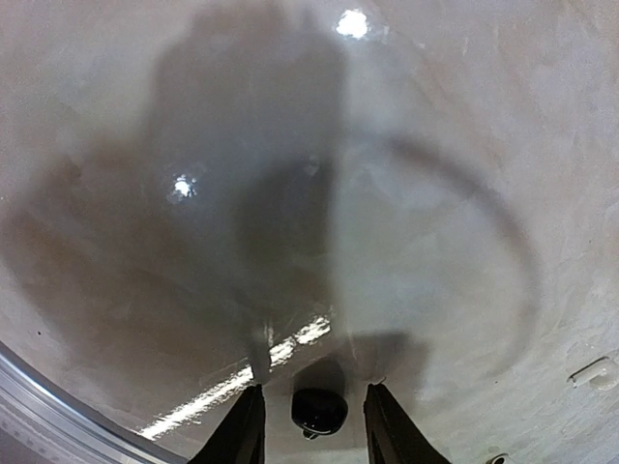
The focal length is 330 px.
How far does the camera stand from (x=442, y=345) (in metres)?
0.092

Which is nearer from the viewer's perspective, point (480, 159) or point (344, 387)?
point (480, 159)

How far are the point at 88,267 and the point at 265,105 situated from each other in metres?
0.064

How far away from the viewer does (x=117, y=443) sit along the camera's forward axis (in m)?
0.124

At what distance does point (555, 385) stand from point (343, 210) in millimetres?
139

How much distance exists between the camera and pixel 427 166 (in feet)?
0.219

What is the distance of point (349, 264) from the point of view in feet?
0.253

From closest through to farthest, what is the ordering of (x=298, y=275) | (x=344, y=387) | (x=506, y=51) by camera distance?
(x=506, y=51), (x=298, y=275), (x=344, y=387)

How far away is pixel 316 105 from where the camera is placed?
6.1cm

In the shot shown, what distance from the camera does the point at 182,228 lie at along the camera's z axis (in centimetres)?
7.2

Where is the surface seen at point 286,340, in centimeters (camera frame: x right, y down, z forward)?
(-0.7, 3.1, 8.8)

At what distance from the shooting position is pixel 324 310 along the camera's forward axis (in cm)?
8.3

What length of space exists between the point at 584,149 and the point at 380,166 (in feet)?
0.192

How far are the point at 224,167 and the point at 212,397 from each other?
81 millimetres

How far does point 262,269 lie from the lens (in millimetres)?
77

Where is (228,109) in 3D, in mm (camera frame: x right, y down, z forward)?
(-16, -24, 60)

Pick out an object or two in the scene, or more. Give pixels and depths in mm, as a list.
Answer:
- small black earbud (319, 411): 92 mm

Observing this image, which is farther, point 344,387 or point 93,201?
point 344,387
